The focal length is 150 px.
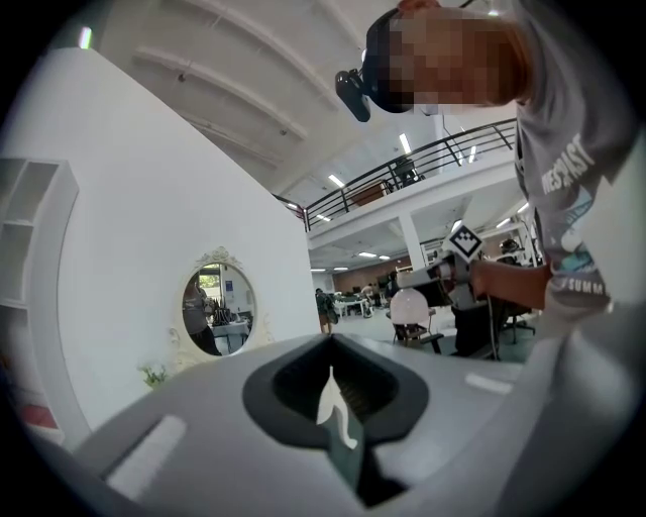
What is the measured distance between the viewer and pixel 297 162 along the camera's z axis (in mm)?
2841

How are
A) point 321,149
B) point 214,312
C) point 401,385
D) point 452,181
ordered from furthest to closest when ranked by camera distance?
1. point 321,149
2. point 452,181
3. point 214,312
4. point 401,385

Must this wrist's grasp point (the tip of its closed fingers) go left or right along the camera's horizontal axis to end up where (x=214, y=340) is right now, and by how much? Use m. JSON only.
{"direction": "left", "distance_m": 0.691}

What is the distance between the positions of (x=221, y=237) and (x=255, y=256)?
0.976 ft

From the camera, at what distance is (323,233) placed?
11.898ft

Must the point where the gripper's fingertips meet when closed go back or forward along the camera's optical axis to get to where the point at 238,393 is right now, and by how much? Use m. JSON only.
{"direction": "back", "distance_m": 0.066}

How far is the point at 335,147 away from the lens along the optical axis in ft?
8.091

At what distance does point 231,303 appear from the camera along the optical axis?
3.025 ft

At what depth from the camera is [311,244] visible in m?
3.835

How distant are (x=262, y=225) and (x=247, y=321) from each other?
0.799 meters

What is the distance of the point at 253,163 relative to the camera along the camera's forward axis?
2.774 m

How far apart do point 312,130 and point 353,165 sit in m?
1.176

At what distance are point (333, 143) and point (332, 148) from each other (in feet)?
0.322

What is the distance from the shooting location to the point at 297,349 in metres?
0.079

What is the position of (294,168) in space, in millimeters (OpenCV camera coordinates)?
(-653, -2002, 2928)

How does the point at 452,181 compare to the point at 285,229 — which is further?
the point at 452,181

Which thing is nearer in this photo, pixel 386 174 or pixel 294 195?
pixel 386 174

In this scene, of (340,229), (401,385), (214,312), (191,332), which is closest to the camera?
(401,385)

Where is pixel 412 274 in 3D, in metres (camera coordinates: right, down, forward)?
(0.167, 0.024, 0.267)

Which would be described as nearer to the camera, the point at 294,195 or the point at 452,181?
the point at 452,181

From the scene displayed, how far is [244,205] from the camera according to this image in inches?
45.25

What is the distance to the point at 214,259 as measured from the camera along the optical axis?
869 millimetres

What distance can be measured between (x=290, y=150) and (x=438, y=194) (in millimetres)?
2997

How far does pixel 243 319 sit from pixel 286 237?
84.0 cm

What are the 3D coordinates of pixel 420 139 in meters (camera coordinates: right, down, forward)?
(2.019, -2.577, 2.394)

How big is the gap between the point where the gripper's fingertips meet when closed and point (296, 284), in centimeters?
135.0

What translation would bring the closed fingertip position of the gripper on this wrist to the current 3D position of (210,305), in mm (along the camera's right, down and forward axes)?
(-728, 224, 700)
